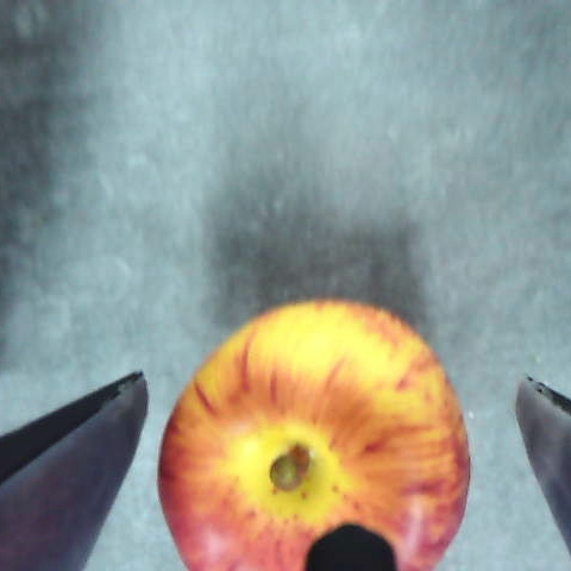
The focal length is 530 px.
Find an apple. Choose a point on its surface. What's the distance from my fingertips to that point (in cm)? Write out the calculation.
Where the fingertips would meet: at (343, 387), depth: about 13.4 cm
Apple: at (319, 422), depth: about 10.7 cm
Ahead = object depth - fingertip depth = 10.7 - 13.4 = -2.7 cm
Right of the fingertips: about -0.5 cm
Down from the fingertips: about 0.2 cm
Total distance = sqrt(ahead^2 + right^2 + down^2) = sqrt((-2.7)^2 + (-0.5)^2 + 0.2^2) = 2.8 cm
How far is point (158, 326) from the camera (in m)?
0.181
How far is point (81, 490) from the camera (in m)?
0.099
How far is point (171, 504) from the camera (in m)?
0.113
